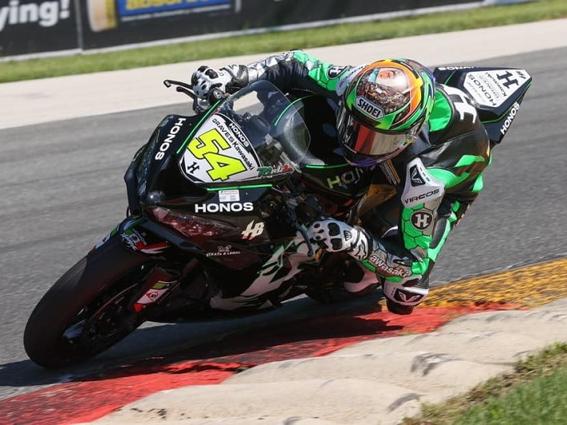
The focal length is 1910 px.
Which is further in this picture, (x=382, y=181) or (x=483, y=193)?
(x=483, y=193)

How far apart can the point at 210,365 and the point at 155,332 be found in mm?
1485

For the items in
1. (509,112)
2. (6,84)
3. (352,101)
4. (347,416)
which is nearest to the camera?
(347,416)

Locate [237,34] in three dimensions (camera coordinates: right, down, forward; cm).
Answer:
(-78, -302, 3240)

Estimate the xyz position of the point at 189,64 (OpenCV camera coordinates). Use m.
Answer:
(-1.37, -2.16, 27.87)

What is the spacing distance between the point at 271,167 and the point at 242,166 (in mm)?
188

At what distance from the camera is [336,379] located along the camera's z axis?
7799 mm

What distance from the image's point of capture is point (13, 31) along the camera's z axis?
2792cm

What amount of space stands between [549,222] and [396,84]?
5386 mm

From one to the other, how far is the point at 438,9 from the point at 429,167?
26541 millimetres

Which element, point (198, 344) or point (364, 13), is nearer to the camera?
point (198, 344)

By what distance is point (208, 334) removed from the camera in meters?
11.0

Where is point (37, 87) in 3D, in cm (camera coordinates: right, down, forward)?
(-325, -166, 2526)

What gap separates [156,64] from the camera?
1102 inches

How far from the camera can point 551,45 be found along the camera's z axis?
2770cm

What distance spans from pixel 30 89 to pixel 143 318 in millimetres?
15537

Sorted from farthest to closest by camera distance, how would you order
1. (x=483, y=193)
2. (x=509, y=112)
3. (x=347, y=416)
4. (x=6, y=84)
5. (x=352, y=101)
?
(x=6, y=84) → (x=483, y=193) → (x=509, y=112) → (x=352, y=101) → (x=347, y=416)

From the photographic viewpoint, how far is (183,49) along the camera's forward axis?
30286 mm

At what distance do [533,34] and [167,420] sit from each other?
22.9 m

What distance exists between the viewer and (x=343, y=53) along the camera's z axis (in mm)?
29039

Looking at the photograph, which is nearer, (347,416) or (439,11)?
(347,416)

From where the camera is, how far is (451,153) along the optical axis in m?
10.3

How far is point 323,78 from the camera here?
1081 cm
